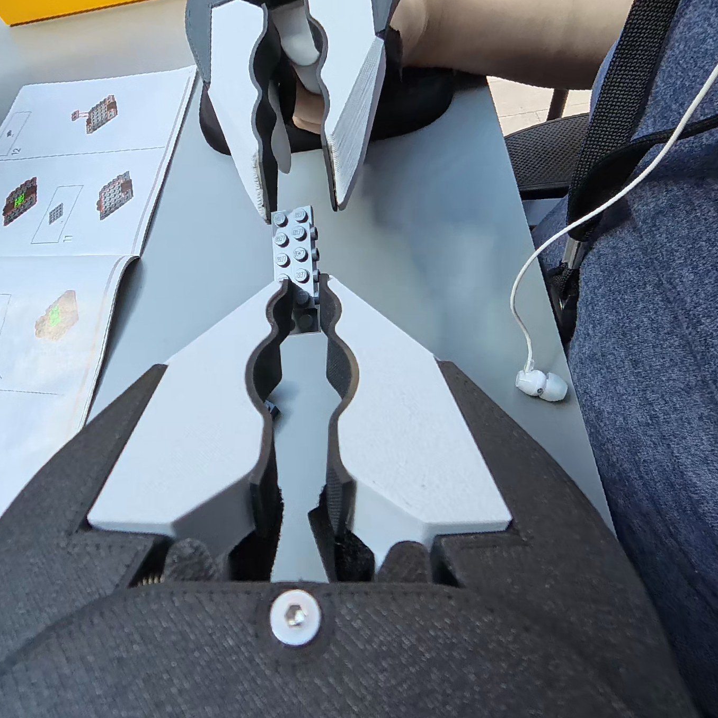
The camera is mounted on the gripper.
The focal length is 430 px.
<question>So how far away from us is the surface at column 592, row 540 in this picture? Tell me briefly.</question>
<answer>0.069 m from the camera.</answer>
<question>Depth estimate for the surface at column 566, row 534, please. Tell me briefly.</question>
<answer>Approximately 0.069 m.</answer>
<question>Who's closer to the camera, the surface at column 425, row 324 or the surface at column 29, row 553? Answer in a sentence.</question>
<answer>Pretty sure it's the surface at column 29, row 553.</answer>
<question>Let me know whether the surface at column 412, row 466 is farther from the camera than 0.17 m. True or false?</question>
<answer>False</answer>
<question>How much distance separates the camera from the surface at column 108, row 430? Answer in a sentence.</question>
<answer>Its depth is about 0.076 m.</answer>
